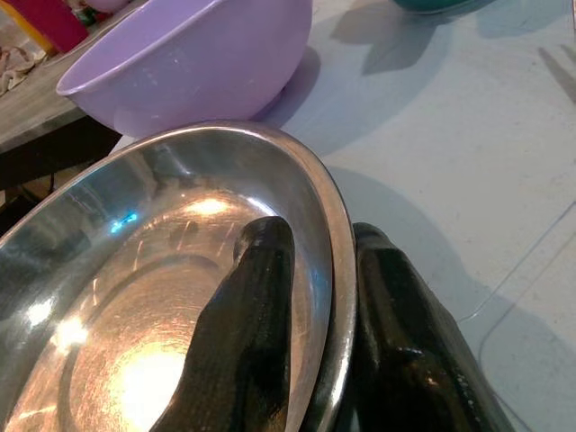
Measure the straight-line distance from the spot at pixel column 498, row 226 to the steel plate at pixel column 136, row 298. Roughly is fine. Tell me briefly.
Answer: That's roughly 6 in.
Estimate depth: the spot at pixel column 11, row 143. Roughly is fine. Tell me briefly.
Answer: 23 in from the camera.
distance camera the spot at pixel column 89, row 418
Roughly is fine. Tell me briefly.
Answer: Somewhere near 5 in.
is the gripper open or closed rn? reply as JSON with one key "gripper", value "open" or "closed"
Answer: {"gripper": "closed"}
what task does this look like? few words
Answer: picking up or placing a metal dish
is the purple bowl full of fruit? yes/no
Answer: no, no fruit visible
Who's farther from the camera here, the spot at pixel column 498, row 226 or the steel plate at pixel column 136, row 298? Use a full sentence.
Answer: The steel plate at pixel column 136, row 298 is further away.
